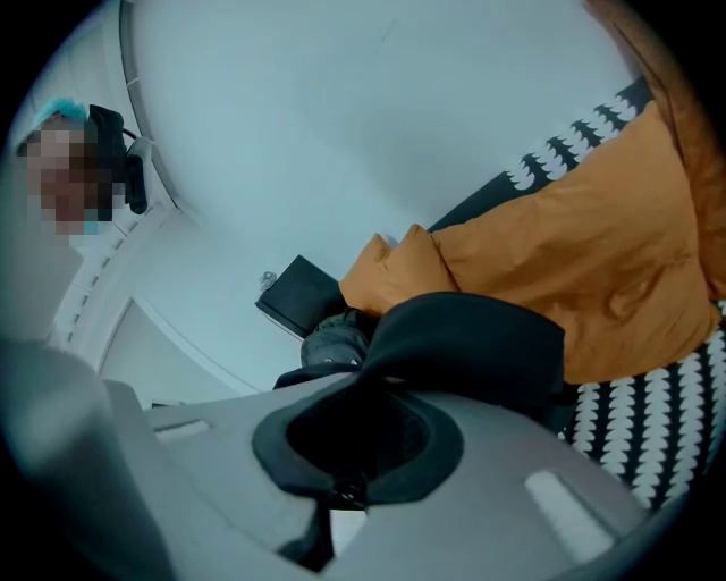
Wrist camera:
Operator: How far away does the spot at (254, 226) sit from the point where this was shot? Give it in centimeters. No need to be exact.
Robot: 102
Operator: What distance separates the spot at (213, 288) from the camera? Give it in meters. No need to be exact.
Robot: 1.33
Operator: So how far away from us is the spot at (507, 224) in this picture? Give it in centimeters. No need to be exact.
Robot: 24
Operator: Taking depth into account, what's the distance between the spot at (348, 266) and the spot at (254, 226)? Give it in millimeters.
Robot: 739
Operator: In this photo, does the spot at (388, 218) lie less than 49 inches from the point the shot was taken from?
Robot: yes
